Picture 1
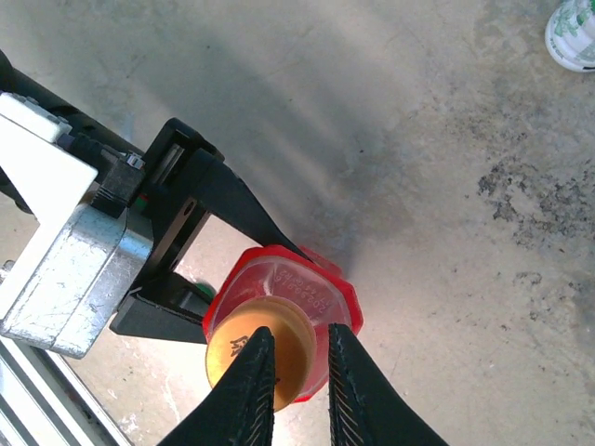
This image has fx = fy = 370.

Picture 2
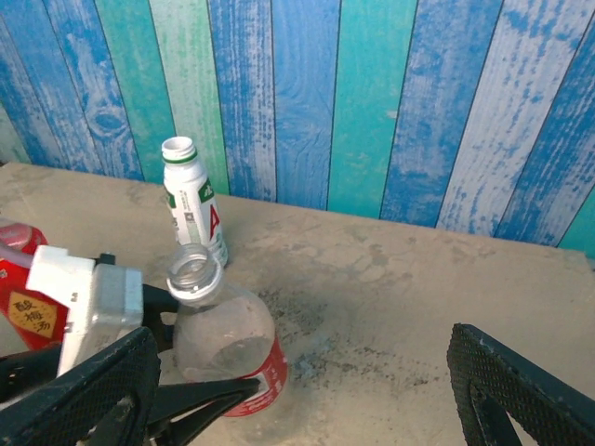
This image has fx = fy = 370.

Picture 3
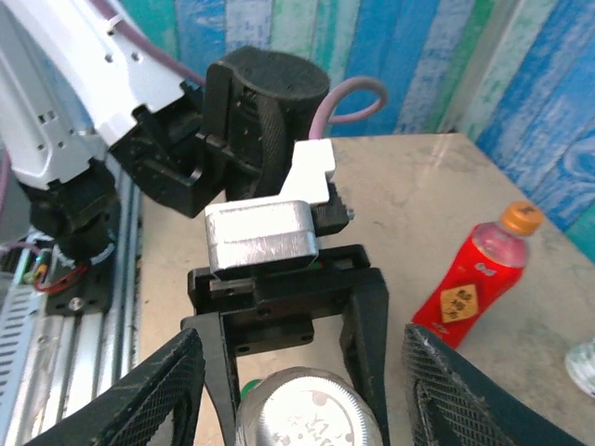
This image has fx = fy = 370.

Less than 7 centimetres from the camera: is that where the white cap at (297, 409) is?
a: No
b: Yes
a
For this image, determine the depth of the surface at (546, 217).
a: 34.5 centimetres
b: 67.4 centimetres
b
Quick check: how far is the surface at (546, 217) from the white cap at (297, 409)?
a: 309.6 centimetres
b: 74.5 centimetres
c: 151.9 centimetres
b
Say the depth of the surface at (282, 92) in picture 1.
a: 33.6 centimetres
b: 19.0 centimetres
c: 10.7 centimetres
a
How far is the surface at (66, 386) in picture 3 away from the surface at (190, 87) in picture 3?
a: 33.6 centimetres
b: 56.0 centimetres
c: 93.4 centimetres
a
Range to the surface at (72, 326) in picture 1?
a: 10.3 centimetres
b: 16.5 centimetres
a
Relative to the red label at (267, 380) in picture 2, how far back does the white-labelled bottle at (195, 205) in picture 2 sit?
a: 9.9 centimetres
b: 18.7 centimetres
b
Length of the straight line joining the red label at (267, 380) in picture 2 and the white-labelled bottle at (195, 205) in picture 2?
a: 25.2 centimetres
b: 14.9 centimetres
a
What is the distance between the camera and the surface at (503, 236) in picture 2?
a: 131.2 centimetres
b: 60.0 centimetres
b
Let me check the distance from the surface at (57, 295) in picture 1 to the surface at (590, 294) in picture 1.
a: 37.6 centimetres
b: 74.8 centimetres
a
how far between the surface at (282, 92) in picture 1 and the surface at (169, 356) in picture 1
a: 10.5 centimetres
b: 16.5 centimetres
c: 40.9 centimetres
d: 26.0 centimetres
d
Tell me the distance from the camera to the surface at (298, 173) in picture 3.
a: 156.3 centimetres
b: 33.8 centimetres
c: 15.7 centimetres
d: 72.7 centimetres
c
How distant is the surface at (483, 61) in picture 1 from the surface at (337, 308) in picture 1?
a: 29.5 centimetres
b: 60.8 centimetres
a
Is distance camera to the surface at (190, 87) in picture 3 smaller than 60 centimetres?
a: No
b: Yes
b
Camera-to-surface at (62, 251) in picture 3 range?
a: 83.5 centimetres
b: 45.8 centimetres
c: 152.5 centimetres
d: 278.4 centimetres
b
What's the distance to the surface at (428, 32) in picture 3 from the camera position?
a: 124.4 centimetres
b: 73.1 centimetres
b
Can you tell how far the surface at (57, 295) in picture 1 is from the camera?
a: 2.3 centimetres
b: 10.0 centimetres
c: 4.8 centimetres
b
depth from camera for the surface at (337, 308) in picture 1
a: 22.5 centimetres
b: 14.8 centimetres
b
